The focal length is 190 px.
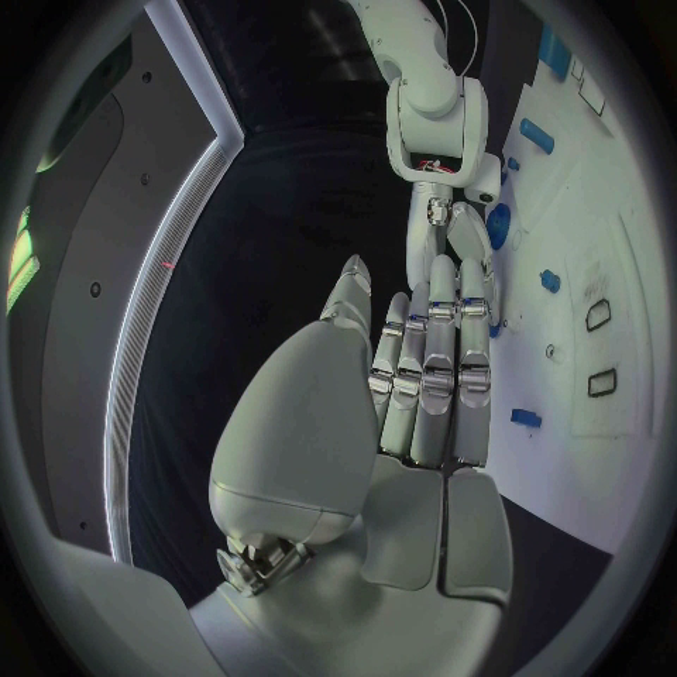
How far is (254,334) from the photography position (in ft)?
2.277

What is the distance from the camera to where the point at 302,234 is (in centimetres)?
74.0

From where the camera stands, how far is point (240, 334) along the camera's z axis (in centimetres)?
70.5

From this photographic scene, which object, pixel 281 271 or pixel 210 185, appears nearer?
pixel 281 271

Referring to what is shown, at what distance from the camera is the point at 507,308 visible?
0.183m

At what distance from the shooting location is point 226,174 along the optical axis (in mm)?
961

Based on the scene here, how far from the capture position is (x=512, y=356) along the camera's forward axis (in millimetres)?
169

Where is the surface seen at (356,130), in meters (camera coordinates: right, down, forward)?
(0.080, -0.924, 0.821)

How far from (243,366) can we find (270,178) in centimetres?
79.5

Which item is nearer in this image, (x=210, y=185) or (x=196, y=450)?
(x=196, y=450)

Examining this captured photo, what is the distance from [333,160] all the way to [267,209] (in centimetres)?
38.4

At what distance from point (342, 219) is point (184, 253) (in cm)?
97.1

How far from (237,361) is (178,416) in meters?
0.431

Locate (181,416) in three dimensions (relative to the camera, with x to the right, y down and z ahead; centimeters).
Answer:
(-75.3, 29.6, 67.9)

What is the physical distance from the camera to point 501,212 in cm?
20.0

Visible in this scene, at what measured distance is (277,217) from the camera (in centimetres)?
78.2

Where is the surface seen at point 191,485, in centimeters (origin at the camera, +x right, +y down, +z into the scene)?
(-64.4, 50.7, 56.8)

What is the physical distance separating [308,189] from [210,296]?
61.0 centimetres

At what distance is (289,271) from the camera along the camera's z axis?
2.353 feet

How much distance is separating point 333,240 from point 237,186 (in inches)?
28.93
